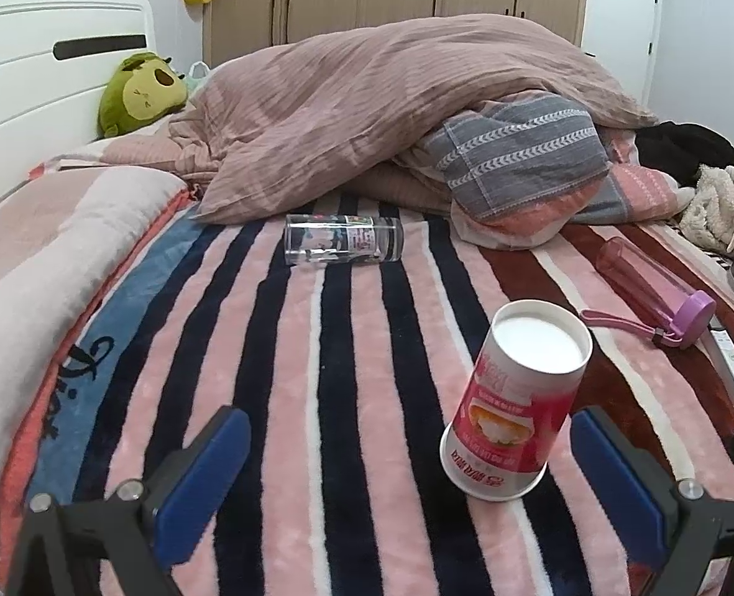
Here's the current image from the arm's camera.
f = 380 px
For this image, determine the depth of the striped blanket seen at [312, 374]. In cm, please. Depth: 31.8 cm.
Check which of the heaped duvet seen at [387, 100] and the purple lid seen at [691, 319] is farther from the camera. My answer is the heaped duvet.
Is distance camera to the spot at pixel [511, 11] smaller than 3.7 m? yep
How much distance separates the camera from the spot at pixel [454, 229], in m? About 0.556 m from the camera.
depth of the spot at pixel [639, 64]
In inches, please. Close to 78.9 in.
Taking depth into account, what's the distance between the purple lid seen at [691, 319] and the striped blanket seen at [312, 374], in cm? I get 38.8 cm.
